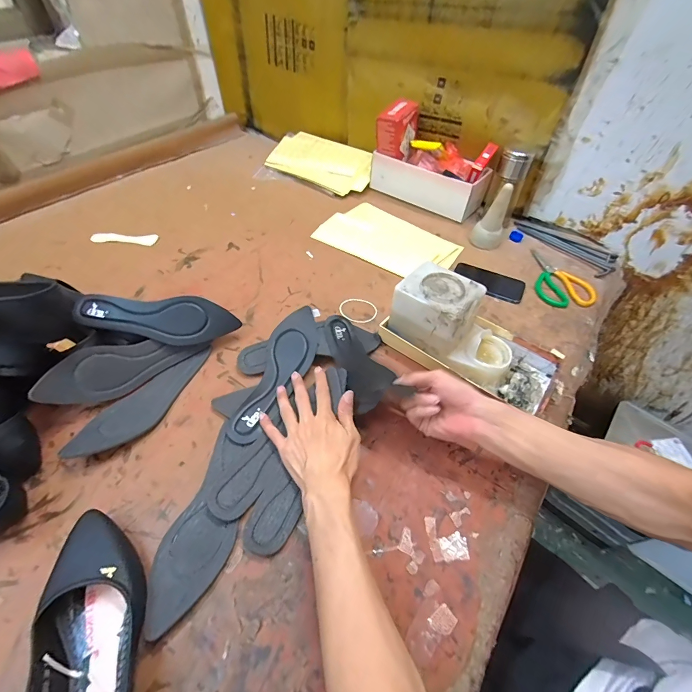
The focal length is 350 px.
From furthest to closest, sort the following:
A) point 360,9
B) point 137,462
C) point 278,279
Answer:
point 360,9
point 278,279
point 137,462

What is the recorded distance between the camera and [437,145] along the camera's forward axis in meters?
0.830

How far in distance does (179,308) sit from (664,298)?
42.68 inches

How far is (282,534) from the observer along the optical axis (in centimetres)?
40.7

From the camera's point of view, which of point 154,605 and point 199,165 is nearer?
point 154,605

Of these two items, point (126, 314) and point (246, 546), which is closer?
point (246, 546)

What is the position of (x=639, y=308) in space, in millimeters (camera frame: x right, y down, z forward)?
(752, -95, 886)

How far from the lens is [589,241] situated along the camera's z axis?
2.809 feet

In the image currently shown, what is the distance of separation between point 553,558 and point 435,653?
0.298m

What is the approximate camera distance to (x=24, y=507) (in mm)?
428

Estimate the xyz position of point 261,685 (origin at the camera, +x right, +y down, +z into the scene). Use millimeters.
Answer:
(-81, 324, 330)

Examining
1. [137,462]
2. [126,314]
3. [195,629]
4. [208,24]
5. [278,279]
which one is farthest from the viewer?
[208,24]

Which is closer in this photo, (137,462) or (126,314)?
(137,462)

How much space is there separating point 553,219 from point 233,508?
94.9cm

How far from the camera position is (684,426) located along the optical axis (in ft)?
3.314

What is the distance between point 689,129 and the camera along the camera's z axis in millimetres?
655

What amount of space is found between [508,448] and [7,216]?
1.162 metres

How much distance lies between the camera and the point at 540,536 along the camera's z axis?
1.088 m

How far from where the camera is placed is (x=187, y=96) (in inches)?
41.69

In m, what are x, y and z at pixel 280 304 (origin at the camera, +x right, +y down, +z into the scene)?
(-0.128, -0.081, 0.678)

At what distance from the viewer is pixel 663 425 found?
953 millimetres

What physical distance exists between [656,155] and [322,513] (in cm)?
92.6

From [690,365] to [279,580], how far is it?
1124mm
